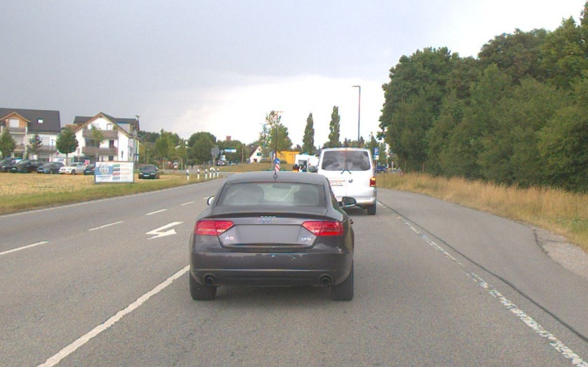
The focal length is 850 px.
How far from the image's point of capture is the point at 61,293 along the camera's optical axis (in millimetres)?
10330

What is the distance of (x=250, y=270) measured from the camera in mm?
8536

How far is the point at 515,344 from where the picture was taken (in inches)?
285

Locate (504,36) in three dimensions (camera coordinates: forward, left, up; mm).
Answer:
(72966, -18498, 12273)

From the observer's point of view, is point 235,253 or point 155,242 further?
point 155,242

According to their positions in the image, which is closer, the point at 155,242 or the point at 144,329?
the point at 144,329

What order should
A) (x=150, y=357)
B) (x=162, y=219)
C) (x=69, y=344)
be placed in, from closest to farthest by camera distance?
(x=150, y=357) < (x=69, y=344) < (x=162, y=219)

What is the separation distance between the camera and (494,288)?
10.5 metres

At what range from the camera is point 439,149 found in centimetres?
6329

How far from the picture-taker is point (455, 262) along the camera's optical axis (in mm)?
13308

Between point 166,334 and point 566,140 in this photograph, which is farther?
point 566,140

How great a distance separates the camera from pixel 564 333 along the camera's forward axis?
25.2 ft

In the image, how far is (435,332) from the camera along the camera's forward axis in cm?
775

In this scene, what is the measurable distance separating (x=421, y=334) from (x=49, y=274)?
6261 mm

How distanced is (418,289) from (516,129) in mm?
37503

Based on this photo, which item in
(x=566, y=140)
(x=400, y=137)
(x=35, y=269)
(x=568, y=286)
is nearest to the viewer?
(x=568, y=286)

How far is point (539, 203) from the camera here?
27.6m

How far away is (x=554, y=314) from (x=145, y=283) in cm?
523

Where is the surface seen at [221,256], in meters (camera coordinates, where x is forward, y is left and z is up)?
(8.61, 0.72, -0.70)

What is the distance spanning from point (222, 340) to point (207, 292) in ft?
5.60

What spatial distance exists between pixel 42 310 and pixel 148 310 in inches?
43.8

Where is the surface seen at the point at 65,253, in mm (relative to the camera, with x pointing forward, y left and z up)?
(14901, 3900, -1138)

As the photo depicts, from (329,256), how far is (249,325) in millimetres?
1064
